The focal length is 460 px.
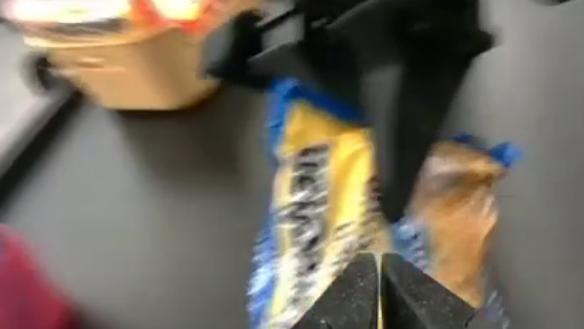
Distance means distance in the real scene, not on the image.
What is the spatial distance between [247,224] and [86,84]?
0.714 feet

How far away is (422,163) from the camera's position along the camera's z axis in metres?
0.162

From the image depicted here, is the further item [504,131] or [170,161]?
[170,161]

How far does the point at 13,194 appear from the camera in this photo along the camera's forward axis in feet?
1.320

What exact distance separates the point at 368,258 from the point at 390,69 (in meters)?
0.081

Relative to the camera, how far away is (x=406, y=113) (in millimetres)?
158

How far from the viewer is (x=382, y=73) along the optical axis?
16.1 cm

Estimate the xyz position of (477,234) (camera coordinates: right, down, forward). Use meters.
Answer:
(0.068, 0.025, 0.162)

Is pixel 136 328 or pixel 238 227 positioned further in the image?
pixel 238 227

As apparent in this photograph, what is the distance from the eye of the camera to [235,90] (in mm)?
414

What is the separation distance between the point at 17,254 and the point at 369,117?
8.06 inches

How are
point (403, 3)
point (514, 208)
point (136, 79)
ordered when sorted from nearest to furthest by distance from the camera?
point (403, 3), point (514, 208), point (136, 79)

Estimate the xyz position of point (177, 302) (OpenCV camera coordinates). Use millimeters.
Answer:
(-66, 80, 269)

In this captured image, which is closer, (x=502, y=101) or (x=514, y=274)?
(x=514, y=274)

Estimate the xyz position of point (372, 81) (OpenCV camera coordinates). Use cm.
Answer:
(2.9, -2.9, 16.4)

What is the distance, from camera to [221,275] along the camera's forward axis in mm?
273

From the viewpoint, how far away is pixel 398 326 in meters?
0.080

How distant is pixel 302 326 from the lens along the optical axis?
2.69 inches

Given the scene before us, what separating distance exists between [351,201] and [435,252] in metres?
0.035

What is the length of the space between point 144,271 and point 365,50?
20.4 cm

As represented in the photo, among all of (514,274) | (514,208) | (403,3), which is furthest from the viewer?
(514,208)

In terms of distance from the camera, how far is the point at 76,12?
0.357 metres

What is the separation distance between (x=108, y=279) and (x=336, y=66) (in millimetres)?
206
